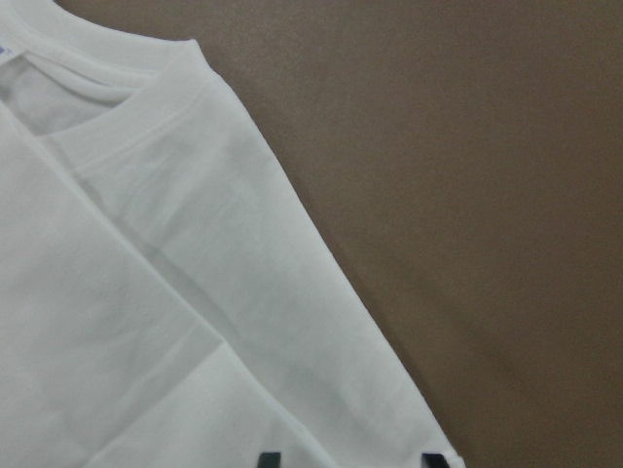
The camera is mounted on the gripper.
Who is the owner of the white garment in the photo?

The photo cannot show that.

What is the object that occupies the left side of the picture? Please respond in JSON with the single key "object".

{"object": "white shirt"}

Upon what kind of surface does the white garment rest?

The white garment rests on a plain brown surface.

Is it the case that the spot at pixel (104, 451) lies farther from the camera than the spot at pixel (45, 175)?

No.

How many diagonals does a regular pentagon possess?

A regular pentagon possesses five diagonals.

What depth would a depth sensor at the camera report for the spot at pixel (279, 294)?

17.3 cm.

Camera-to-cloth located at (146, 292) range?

17.7 cm.

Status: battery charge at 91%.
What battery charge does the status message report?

91%

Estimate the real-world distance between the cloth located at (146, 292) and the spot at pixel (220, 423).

5.7 cm.

